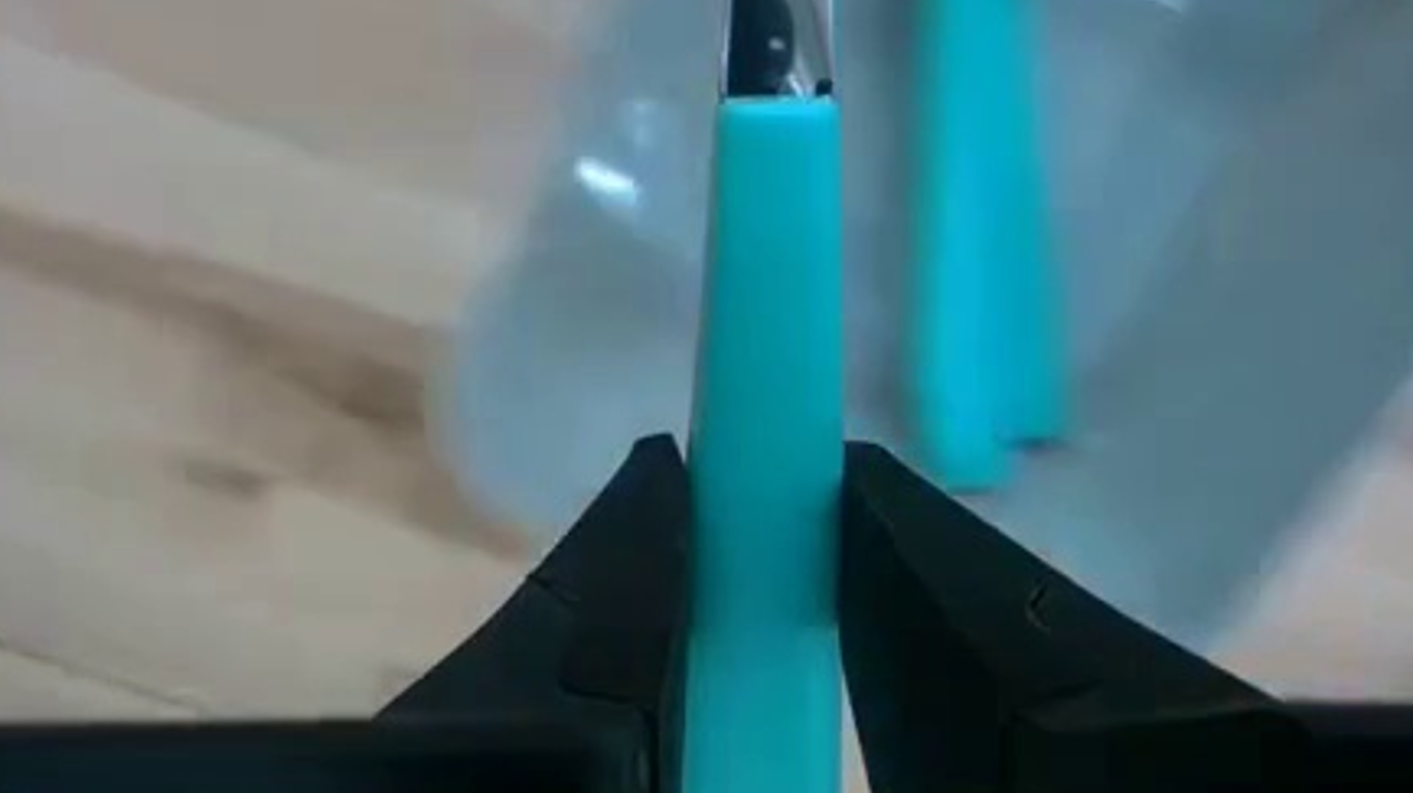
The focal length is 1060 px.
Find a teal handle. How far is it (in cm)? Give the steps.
Location: (768, 403)
Endpoints: (698, 504), (835, 508)
Apparent size = sqrt((835 - 698)^2 + (508 - 504)^2) = 137 px
True size: about 1.2 cm
Distance = focal length * true size / apparent size = 1060 * 1.2 / 137 = 9.3 cm
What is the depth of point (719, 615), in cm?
9.3
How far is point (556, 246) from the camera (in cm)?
24.3
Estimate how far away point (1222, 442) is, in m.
0.251
